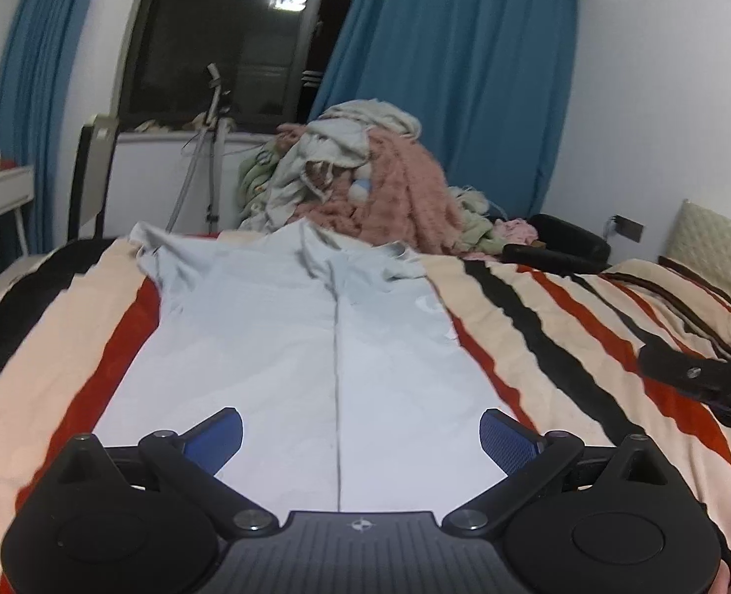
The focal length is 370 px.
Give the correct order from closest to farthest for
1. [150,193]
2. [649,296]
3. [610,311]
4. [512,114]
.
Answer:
[610,311] < [649,296] < [150,193] < [512,114]

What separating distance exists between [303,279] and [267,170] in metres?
1.018

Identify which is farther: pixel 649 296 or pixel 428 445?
pixel 649 296

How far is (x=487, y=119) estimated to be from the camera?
1.781 meters

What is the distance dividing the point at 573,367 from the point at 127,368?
634 mm

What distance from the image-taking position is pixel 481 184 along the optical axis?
6.358 feet

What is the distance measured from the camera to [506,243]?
4.768 feet

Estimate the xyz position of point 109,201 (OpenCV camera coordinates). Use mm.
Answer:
(-1226, -486, 1436)

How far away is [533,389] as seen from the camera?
1.494 feet

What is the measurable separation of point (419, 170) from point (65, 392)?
126.8 cm

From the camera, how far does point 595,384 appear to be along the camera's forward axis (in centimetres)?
49.9

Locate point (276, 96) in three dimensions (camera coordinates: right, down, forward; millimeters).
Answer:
(-438, -1005, 1620)

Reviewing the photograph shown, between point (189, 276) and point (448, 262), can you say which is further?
point (448, 262)

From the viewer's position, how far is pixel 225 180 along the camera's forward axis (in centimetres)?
152.0

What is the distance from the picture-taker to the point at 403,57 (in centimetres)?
153.5

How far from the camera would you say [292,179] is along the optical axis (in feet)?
4.150

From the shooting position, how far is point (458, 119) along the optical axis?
1736 millimetres

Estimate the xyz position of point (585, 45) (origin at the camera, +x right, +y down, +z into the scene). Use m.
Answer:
(1.354, -1.600, 1.602)

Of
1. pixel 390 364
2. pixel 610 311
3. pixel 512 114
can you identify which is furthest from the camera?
pixel 512 114

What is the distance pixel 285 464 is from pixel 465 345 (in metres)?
0.329

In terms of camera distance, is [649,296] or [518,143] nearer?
[649,296]

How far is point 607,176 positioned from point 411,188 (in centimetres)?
121.8

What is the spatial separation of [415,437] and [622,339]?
0.621 metres
